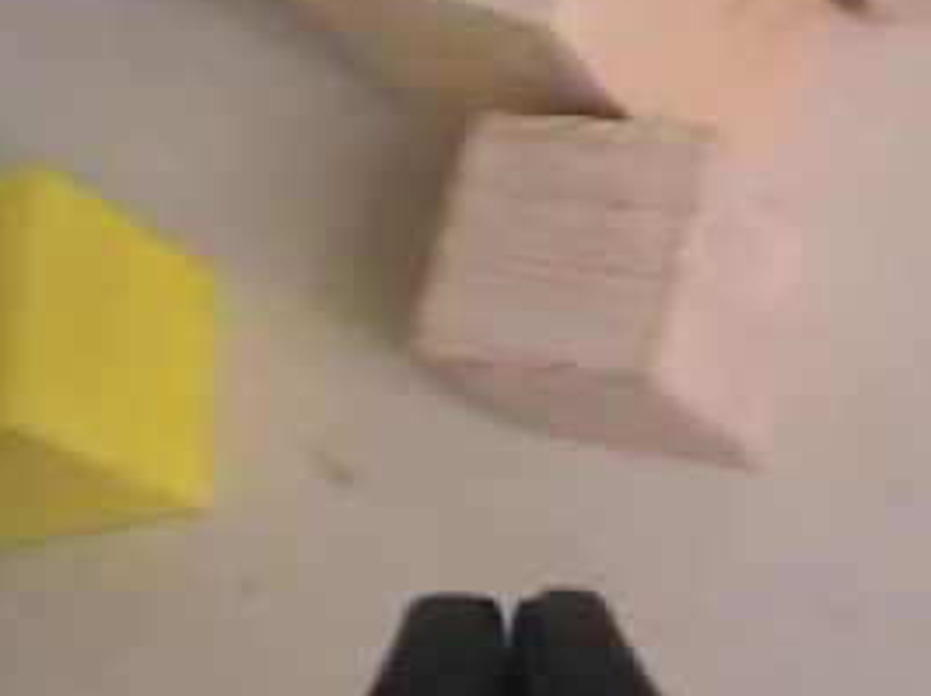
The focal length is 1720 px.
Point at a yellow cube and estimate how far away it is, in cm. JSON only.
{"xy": [15, 344], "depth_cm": 34.5}
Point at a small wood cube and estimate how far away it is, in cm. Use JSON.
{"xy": [607, 292], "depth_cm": 29.3}
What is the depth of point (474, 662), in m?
0.104
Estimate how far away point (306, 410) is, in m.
0.382
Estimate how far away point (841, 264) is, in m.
0.333
